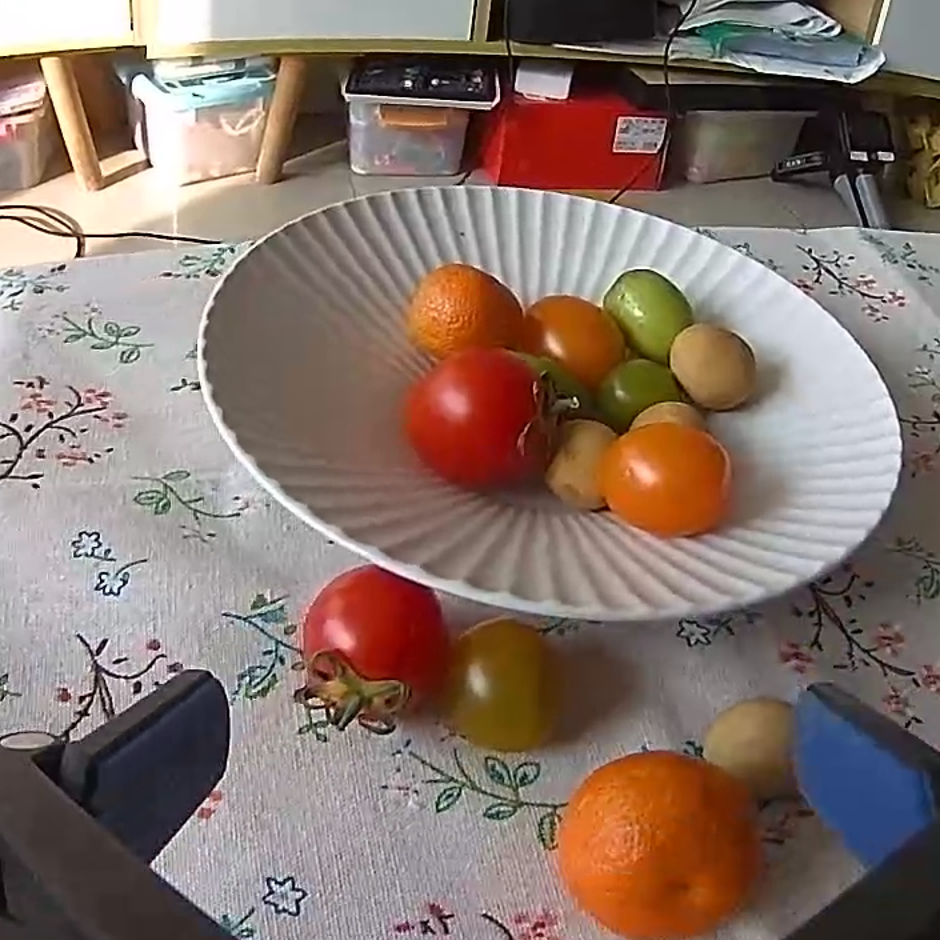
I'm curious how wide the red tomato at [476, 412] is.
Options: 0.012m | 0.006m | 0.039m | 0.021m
0.039m

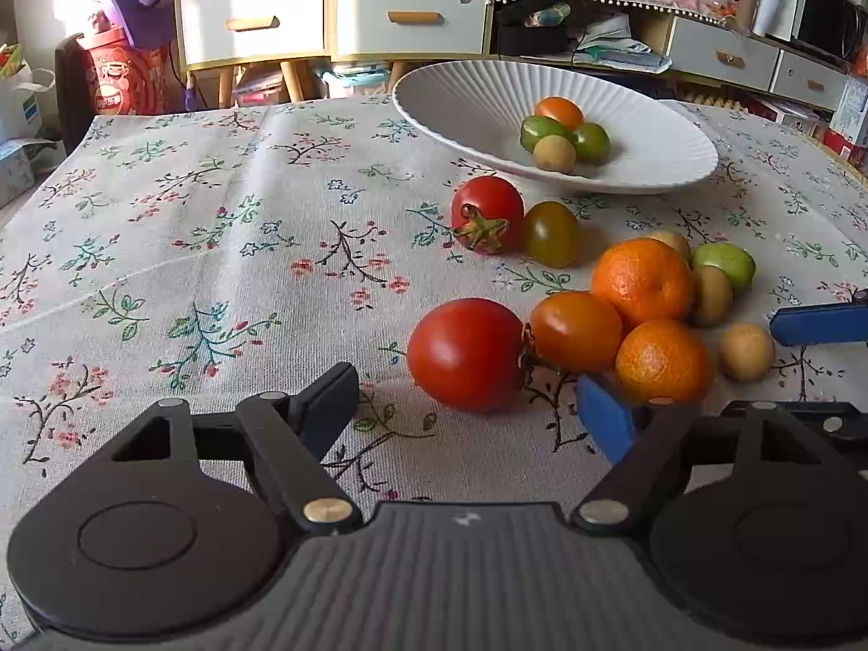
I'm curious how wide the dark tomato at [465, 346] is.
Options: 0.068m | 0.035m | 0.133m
0.035m

